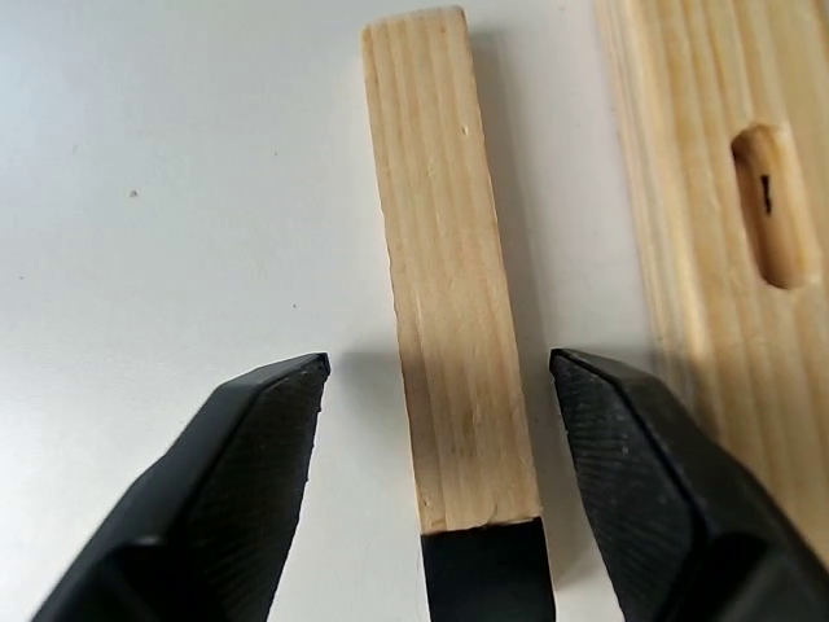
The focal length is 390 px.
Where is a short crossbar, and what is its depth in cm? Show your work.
Pixel: (447, 259)
Endpoints: (398, 327), (511, 312)
Size in pixels = √((511 − 398)² + (327 − 312)²) = 114 px
Real size ≈ 2.7 cm
Depth = focal length × real size ÷ size in pixels = 390 × 2.7 ÷ 114 = 9.2 cm
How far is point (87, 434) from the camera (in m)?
0.108
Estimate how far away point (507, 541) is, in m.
0.089
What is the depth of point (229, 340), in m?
0.109
